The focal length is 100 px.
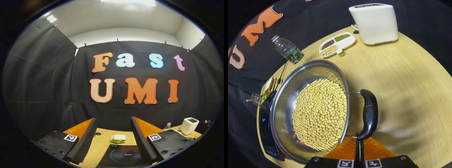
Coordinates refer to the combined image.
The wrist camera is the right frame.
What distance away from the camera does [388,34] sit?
0.207m

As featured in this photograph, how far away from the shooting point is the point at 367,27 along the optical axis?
20.4 centimetres

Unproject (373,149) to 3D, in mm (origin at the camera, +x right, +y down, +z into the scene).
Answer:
(33, 77, 77)

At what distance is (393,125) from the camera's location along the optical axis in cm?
12.2

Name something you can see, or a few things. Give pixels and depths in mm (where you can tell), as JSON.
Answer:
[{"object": "water bottle", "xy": [288, 49]}, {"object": "wooden table", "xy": [419, 96], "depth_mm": 124}, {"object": "steel pot", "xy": [285, 109], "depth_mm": 248}, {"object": "black induction cooktop", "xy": [265, 126]}, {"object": "white appliance", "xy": [375, 23]}]

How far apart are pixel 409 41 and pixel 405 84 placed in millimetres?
169

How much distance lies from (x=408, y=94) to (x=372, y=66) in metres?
0.103

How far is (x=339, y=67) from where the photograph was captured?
0.254 metres

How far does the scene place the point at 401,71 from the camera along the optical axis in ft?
0.547

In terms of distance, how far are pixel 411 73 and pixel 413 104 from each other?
71 mm

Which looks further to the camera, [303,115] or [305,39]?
[305,39]

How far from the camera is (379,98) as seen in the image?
158mm

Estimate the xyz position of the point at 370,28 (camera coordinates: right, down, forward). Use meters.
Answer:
(0.067, -0.166, 0.202)

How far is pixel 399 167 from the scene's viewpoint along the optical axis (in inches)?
1.31

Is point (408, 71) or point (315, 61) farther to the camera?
point (315, 61)

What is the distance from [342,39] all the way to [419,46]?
256 millimetres

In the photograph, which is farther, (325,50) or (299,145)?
(325,50)

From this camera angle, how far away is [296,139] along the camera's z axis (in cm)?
18.9
